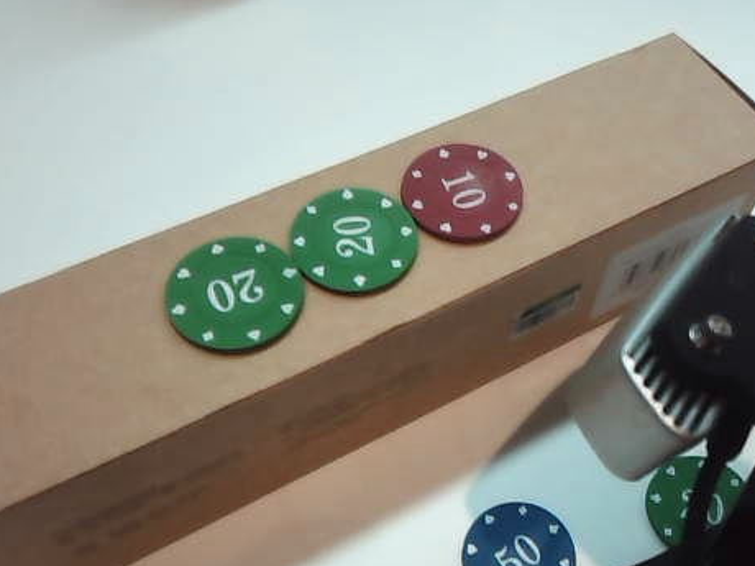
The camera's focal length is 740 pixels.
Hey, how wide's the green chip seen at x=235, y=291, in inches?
1.5 inches.
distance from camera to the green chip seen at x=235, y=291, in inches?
8.4 inches.
